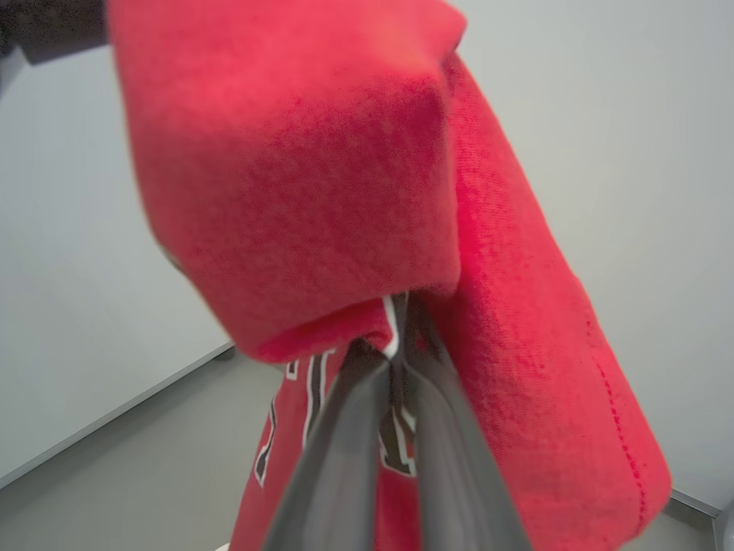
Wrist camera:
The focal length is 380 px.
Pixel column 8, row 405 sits 502 mm from the camera.
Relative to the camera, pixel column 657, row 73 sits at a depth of 429 mm.
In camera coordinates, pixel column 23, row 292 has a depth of 489 mm.
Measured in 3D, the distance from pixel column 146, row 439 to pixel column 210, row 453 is 136 mm.
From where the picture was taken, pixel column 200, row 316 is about 741 mm away.
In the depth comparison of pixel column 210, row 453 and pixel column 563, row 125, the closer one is pixel column 563, row 125.
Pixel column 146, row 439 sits 713 mm from the camera.
